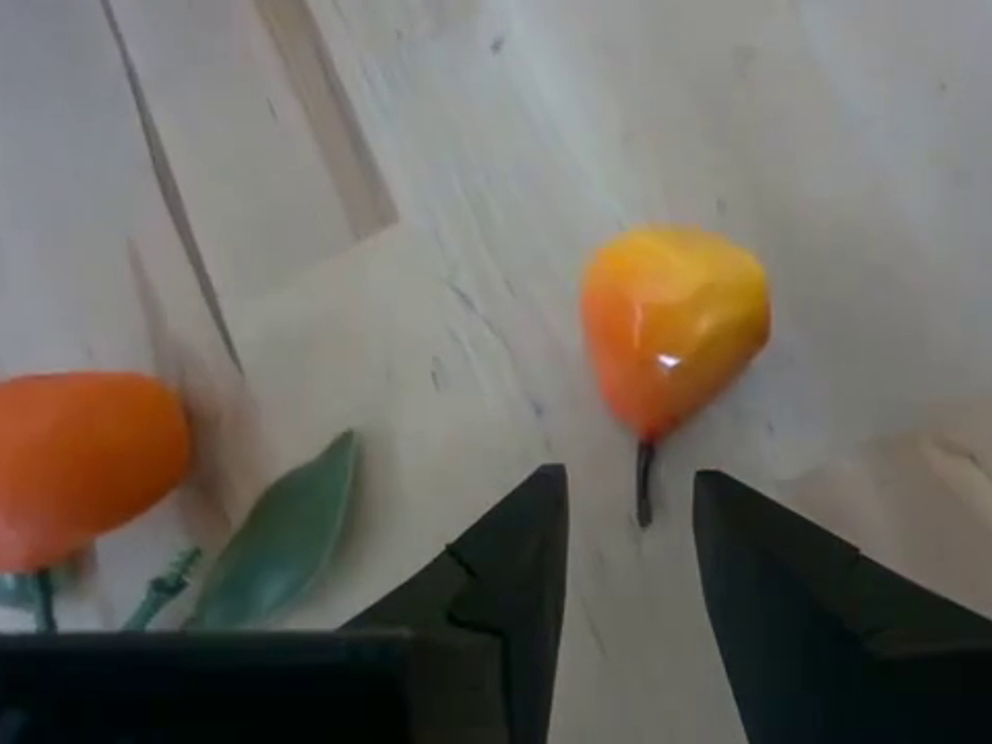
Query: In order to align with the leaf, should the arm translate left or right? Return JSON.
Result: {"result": "left"}
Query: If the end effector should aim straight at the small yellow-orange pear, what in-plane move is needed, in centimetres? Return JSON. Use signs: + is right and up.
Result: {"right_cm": 0.5, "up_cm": 2.8}
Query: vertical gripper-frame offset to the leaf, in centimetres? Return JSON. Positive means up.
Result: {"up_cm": -1.7}
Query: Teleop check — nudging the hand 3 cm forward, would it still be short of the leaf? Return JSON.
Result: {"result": false}
